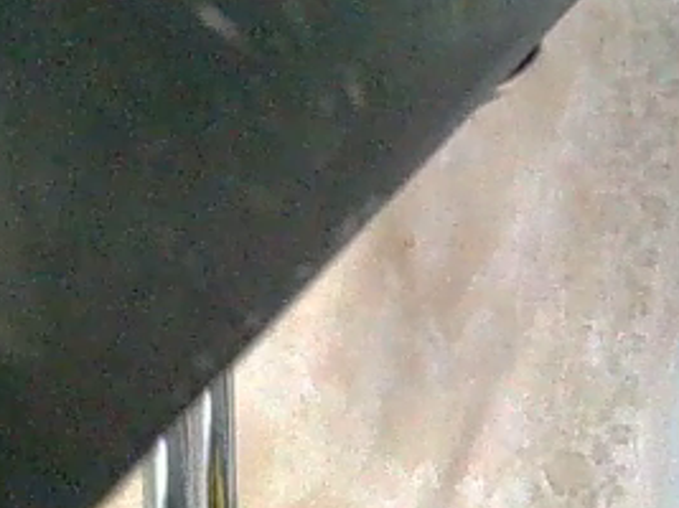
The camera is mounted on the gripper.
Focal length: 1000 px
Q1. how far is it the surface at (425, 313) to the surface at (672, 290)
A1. 34 centimetres

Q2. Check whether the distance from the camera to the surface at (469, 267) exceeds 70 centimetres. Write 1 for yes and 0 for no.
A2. 0

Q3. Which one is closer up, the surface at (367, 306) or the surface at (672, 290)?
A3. the surface at (367, 306)

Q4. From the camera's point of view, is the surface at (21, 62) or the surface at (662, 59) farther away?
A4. the surface at (662, 59)

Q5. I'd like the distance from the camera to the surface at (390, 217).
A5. 25 centimetres

